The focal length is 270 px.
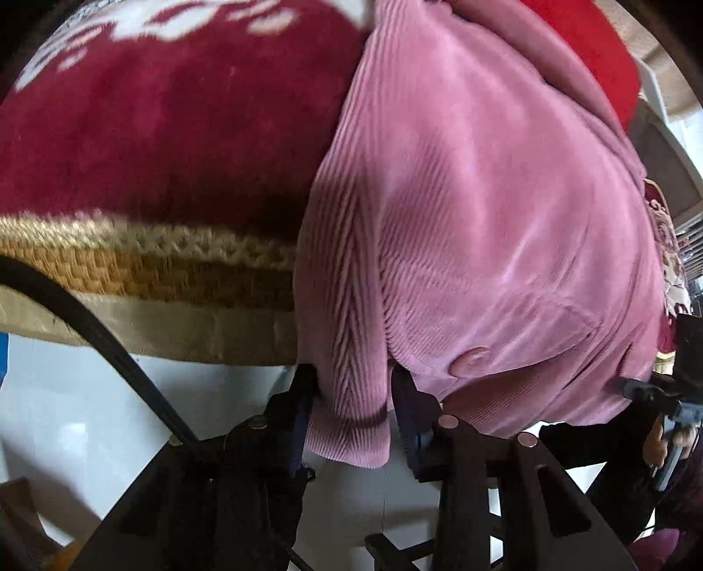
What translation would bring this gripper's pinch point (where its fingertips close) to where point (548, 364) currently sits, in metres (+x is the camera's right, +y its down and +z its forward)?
(0.127, 0.005, 0.004)

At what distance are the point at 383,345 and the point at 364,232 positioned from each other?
4.0cm

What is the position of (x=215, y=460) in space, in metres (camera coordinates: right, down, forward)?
(-0.039, 0.046, 0.062)

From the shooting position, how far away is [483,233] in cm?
7.6

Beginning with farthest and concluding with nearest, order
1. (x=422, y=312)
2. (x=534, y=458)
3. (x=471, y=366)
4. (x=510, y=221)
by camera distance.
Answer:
(x=471, y=366), (x=422, y=312), (x=510, y=221), (x=534, y=458)

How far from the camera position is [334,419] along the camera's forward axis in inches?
4.14

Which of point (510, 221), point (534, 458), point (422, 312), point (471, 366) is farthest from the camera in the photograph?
point (471, 366)

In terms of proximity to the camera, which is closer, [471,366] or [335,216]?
[335,216]

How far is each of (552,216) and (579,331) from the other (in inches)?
3.29

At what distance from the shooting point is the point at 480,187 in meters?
0.070

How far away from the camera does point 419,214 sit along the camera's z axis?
2.88 inches

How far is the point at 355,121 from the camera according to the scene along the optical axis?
0.060m

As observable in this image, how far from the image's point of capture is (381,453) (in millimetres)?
113

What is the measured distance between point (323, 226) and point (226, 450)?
7.0cm

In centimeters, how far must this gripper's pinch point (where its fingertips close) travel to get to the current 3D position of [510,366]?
9.4

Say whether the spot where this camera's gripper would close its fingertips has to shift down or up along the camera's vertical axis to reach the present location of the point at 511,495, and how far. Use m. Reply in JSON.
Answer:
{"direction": "down", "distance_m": 0.018}

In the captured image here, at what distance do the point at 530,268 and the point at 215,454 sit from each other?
0.126 m

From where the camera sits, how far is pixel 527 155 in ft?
0.209

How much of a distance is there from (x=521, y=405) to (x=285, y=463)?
15.7 cm

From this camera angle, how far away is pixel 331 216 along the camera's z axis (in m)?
0.073

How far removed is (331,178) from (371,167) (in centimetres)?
1.1

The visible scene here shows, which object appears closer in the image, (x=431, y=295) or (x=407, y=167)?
(x=407, y=167)

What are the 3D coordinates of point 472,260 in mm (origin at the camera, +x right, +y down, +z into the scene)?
(40, -14, 81)

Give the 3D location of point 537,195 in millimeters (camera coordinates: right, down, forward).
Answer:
(63, -36, 70)

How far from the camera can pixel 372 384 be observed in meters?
0.094

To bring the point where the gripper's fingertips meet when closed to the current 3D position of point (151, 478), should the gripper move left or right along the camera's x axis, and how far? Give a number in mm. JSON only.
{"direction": "left", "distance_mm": 55}
